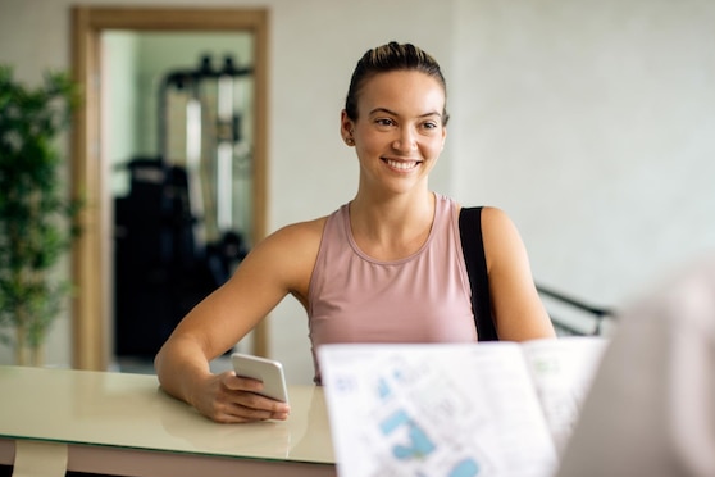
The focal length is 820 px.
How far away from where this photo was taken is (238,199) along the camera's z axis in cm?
832

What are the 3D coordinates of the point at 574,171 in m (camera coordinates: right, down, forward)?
(1.26, -0.39, 4.73)

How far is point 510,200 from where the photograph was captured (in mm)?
4762

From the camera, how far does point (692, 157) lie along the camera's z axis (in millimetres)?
4748

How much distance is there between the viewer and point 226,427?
1.31m

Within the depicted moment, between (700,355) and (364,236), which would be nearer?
(700,355)

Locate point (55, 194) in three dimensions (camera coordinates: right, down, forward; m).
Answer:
(-1.72, -0.25, 4.68)

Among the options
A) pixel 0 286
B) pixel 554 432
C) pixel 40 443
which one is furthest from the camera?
pixel 0 286

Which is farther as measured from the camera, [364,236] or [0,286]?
[0,286]

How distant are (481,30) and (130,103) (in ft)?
13.5

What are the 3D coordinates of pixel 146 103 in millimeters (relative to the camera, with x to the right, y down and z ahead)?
(-2074, -1330, 8082)

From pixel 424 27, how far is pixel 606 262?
1.71 metres

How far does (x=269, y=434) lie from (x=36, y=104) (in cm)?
365

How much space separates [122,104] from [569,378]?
7082 millimetres

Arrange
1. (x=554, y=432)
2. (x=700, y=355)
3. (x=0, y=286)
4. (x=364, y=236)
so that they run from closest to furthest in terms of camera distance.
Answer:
(x=700, y=355) → (x=554, y=432) → (x=364, y=236) → (x=0, y=286)

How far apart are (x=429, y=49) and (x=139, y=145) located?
4.25 metres

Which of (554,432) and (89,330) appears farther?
(89,330)

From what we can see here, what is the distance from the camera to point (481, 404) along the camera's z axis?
2.47ft

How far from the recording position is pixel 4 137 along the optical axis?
4.48 metres

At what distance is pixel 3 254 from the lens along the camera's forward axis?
14.9 feet

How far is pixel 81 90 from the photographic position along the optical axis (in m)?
4.68

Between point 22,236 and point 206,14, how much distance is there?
62.7 inches

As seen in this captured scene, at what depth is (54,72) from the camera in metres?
4.71
